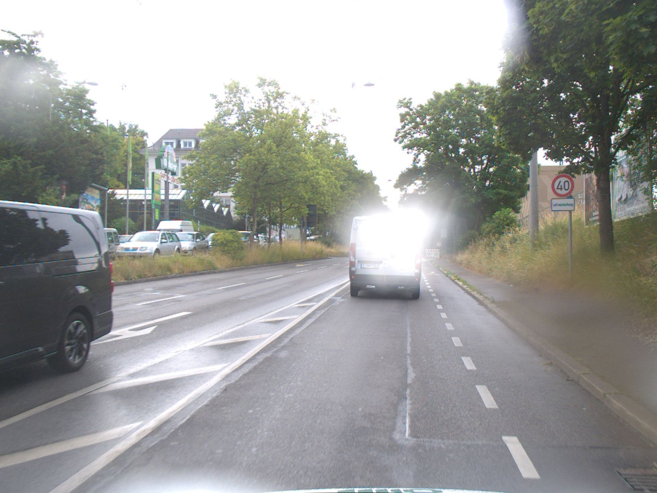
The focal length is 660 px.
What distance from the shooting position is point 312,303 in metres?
15.7

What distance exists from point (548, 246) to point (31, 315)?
68.6ft

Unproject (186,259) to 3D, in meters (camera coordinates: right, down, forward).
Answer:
(-6.25, 0.54, 29.58)

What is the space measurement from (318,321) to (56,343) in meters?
5.59

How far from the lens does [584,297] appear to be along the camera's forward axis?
14.4 m

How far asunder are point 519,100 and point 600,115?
2.52 meters

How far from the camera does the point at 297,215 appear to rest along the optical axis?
5083cm

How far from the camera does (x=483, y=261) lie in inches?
1360

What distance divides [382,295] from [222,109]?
79.6 feet

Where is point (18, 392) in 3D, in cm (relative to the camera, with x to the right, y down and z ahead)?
(-299, 134, 654)

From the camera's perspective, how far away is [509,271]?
2529cm

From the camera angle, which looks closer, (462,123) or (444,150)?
(444,150)

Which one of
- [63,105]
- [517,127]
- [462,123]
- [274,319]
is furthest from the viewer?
[462,123]

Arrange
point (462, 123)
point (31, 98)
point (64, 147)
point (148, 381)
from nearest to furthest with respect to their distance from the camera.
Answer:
point (148, 381) → point (64, 147) → point (31, 98) → point (462, 123)

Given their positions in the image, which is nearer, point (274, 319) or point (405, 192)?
point (274, 319)

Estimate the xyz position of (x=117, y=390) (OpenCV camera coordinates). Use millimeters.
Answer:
(-2091, 1355, 6677)

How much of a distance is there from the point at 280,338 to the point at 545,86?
33.6 feet

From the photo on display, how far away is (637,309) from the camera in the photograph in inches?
443

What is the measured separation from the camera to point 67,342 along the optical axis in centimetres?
770

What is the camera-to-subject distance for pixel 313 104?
61.2 meters

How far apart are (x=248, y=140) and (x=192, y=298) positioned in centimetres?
2424

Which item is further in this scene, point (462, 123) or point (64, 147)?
point (462, 123)

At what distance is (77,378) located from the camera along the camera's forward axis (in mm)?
7219
